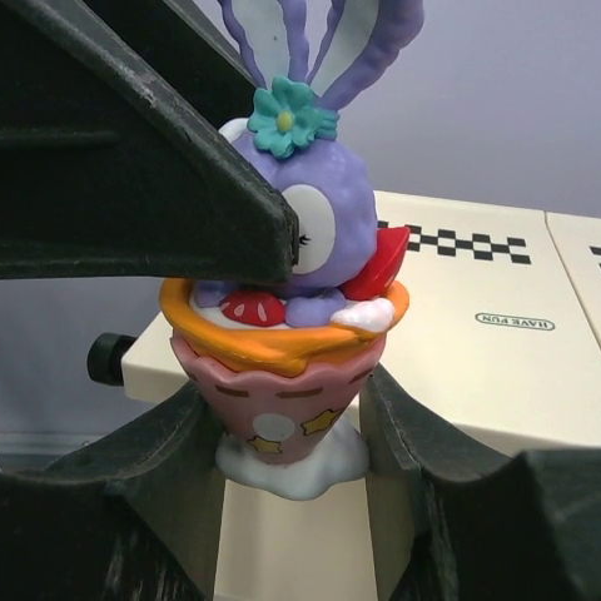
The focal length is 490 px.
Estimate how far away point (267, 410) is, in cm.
9.4
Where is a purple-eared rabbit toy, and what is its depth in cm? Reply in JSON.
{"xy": [287, 138], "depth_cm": 8.3}
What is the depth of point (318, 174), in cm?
8.3
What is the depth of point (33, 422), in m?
0.71
